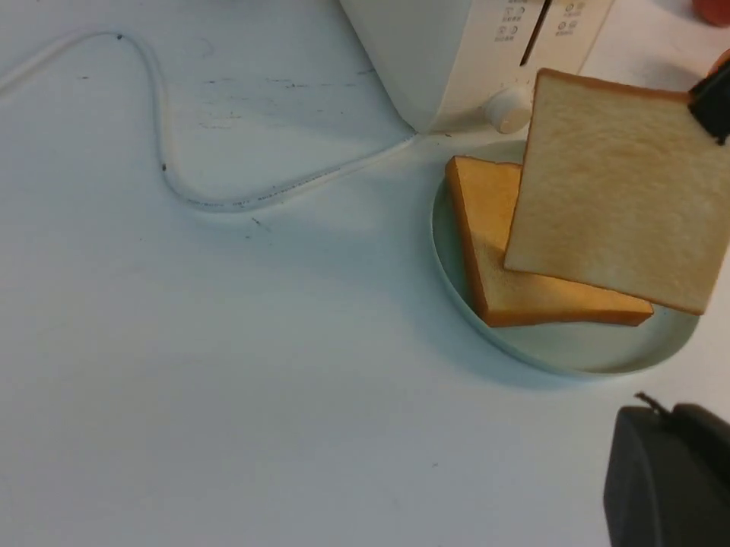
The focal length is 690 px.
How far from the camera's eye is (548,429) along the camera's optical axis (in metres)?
0.38

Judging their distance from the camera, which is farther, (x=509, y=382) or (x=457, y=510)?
(x=509, y=382)

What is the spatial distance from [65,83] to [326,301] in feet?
0.72

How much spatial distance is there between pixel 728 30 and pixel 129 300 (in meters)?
0.62

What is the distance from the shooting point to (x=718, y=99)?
31.2 cm

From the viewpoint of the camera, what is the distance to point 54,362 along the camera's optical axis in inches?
13.39

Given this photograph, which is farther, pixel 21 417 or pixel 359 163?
pixel 359 163

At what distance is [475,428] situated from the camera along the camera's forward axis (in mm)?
367

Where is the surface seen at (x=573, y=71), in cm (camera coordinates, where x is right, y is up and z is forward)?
(14.0, 13.6, 45.9)

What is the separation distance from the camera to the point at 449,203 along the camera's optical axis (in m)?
0.45

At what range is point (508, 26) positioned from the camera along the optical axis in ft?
1.32

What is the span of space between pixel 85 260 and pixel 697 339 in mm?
372

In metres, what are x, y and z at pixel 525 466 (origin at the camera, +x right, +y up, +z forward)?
(0.085, -0.103, 0.360)

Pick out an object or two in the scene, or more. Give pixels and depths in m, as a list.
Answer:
- plate [572,365]: 0.400 m
- white table [207,381]: 0.350 m

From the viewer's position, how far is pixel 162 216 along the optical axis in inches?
15.81

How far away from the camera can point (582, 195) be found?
14.17 inches

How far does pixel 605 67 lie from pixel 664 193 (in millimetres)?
283
